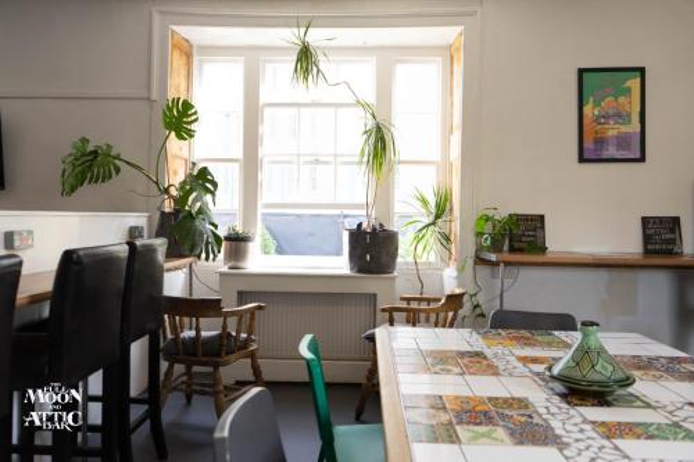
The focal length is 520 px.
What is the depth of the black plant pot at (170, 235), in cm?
389.5
